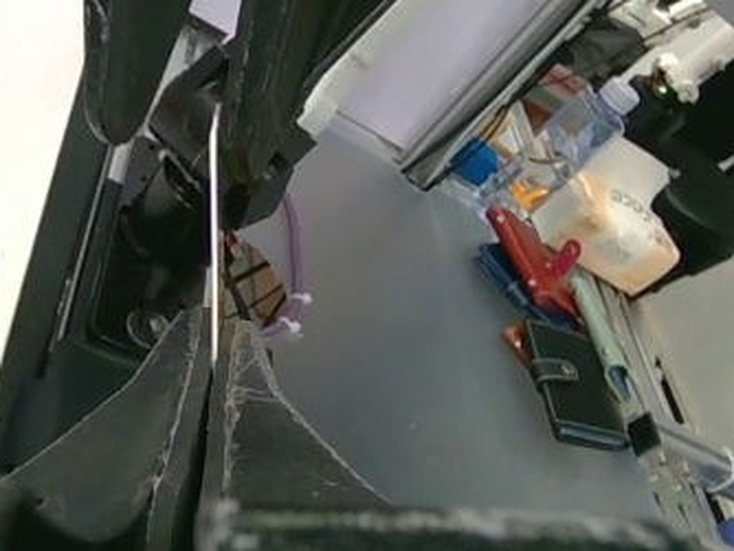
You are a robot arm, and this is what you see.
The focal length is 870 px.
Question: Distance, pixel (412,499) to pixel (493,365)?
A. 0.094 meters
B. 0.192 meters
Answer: B

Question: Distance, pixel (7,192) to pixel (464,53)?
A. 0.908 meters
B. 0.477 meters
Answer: B

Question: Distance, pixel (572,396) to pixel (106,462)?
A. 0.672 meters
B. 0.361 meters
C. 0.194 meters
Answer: A

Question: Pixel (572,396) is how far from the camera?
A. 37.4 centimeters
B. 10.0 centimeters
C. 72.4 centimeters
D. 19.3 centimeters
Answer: C

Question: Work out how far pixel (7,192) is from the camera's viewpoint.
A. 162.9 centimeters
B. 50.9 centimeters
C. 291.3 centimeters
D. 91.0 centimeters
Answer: B

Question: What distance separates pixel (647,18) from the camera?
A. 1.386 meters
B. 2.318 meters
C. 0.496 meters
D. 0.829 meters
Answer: A

